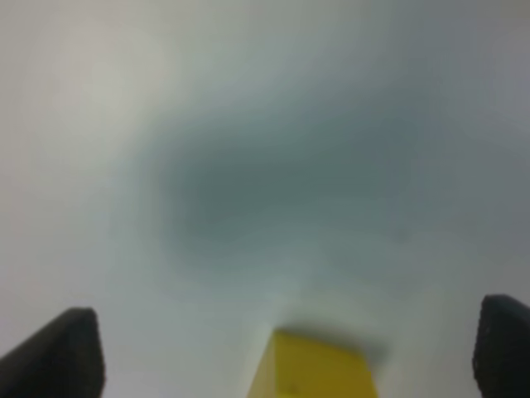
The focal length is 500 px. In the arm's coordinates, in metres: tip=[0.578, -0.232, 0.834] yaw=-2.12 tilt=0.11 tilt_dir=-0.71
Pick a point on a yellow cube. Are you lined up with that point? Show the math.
Yellow cube: at (315, 369)
Going straight down, the gripper lands at: (263, 227)
Offset right in the picture: about 0.021 m
Offset up in the picture: about -0.057 m
Picture right, in the arm's axes = (cos(yaw), sin(yaw)) = (cos(-2.12), sin(-2.12)) = (-0.522, -0.853)
Picture up, in the arm's axes = (-sin(yaw), cos(yaw)) = (0.853, -0.522)
Move = offset right * picture right + offset up * picture up = 0.021 * (-0.522, -0.853) + (-0.057) * (0.853, -0.522) = (-0.060, 0.012) m
Target = tip + move = (0.578, -0.232) + (-0.060, 0.012) = (0.518, -0.220) m
Distance to move = sqrt((-0.060)^2 + 0.012^2) = 0.061 m
Lined up (within 0.02 m)? 0.061 >= 0.02, so no
